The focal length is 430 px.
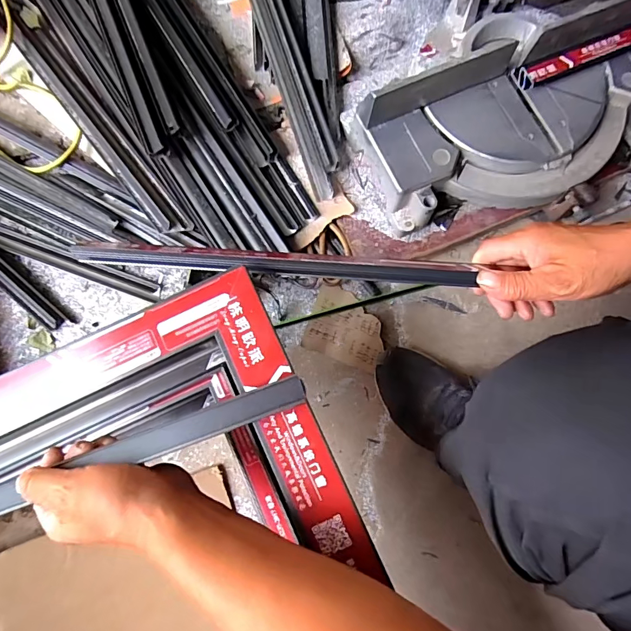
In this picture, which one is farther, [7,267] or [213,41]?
[213,41]

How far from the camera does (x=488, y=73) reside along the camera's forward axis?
61.6cm

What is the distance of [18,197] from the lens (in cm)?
65.0

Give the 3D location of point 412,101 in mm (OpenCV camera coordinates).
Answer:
(136, -301, 600)

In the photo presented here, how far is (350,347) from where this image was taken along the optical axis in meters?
0.651

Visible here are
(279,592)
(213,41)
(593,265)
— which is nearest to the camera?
(279,592)

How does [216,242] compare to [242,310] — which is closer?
[242,310]

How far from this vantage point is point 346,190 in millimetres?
670

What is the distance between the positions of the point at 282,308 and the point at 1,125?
52.0 centimetres

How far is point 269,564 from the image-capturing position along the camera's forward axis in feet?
0.951

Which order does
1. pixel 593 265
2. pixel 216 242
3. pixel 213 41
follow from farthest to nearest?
pixel 213 41
pixel 216 242
pixel 593 265

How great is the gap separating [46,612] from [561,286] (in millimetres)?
688

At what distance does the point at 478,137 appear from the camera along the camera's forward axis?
60.5cm

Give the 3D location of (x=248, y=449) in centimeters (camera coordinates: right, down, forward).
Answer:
(-6.9, 13.8, 43.9)

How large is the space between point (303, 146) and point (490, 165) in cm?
28.1

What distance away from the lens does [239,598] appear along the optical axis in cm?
27.5

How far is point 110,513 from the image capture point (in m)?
0.309

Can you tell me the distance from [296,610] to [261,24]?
821mm

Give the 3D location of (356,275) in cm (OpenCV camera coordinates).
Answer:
(4.0, -3.8, 41.2)

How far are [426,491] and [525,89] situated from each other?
1.995 feet

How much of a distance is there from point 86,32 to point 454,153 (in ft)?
2.007

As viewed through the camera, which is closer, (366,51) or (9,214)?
(9,214)

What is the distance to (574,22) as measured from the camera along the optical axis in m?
0.591
